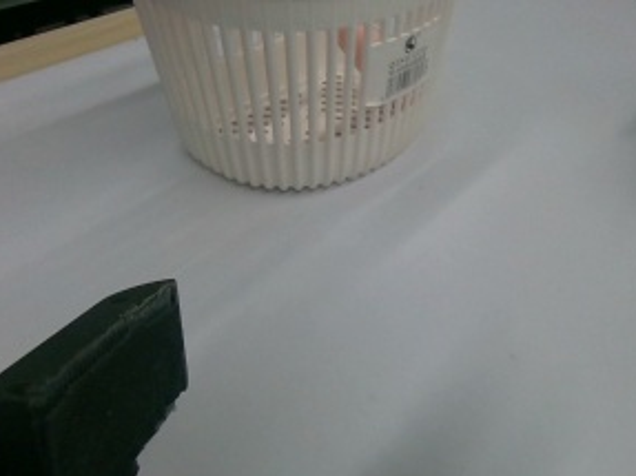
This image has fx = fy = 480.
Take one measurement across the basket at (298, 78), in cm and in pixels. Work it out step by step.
Actual span ≈ 12.8 cm
Edges: (167, 95), (428, 95)
Apparent span = 428 − 167 = 261 px
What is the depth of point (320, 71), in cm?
19.6
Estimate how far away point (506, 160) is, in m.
0.279
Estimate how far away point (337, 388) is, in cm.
17.8
